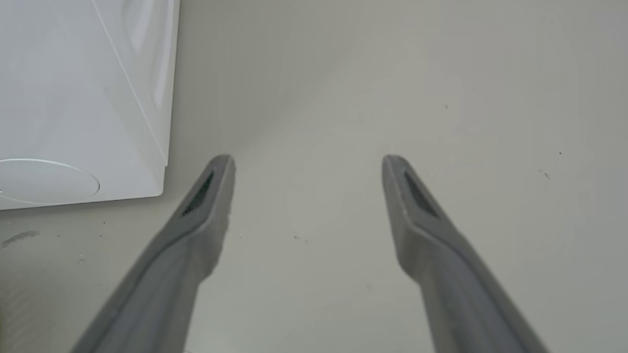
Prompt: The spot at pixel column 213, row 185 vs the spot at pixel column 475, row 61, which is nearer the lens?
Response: the spot at pixel column 213, row 185

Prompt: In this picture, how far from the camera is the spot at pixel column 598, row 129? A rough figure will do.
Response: approximately 60 centimetres

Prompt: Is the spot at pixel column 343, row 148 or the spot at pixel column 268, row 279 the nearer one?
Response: the spot at pixel column 268, row 279

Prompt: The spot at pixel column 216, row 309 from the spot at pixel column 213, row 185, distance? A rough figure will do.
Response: approximately 38 centimetres

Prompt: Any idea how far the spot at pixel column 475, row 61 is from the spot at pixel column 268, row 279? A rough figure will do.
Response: approximately 52 centimetres

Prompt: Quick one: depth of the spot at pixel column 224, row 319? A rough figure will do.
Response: approximately 43 centimetres

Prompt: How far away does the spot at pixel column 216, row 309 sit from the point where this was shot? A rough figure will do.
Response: approximately 43 centimetres

